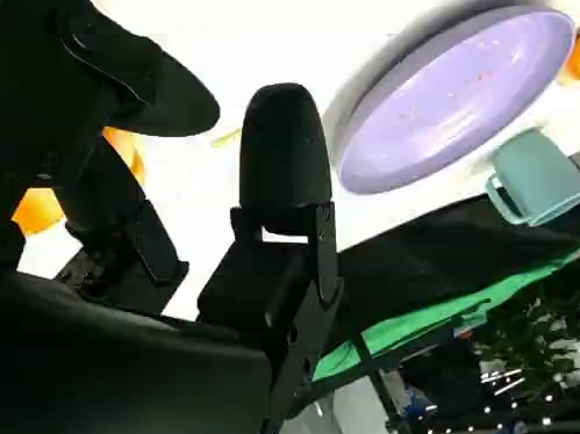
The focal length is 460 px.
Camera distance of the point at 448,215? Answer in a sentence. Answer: The depth is 105.7 cm.
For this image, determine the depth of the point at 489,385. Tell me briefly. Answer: About 445.6 cm from the camera.
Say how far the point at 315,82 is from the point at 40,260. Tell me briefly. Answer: Roughly 22.5 cm.
